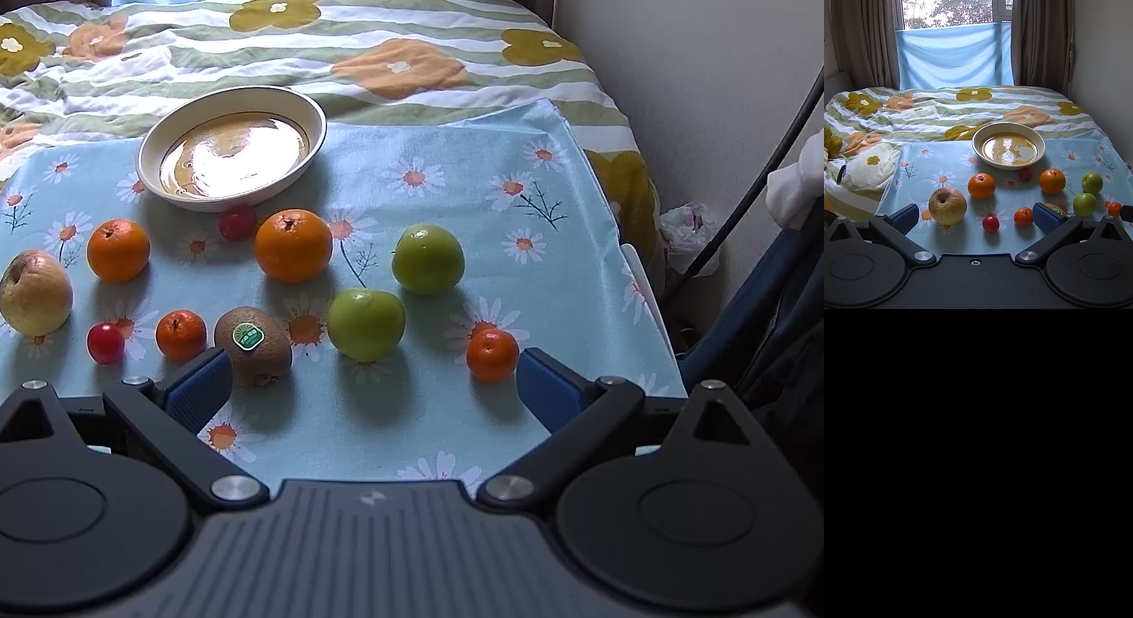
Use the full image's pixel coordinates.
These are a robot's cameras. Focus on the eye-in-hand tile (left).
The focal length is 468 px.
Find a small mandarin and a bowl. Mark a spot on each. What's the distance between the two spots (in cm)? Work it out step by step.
Small mandarin: at (492, 355), depth ≈ 29.8 cm
Bowl: at (232, 147), depth ≈ 48.6 cm
Gap in the image plane ≈ 29.2 cm
Depth gap = 48.6 - 29.8 = 18.8 cm
Distance = sqrt(gap in the image plane^2 + depth gap^2) = sqrt(29.2^2 + 18.8^2) = 34.7 cm
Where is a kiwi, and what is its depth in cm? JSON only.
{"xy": [253, 347], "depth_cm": 29.6}
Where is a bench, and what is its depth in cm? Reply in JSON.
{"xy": [489, 158], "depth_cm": 47.9}
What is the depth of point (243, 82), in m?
0.95
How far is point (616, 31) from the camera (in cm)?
104.0
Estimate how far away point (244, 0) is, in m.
1.25
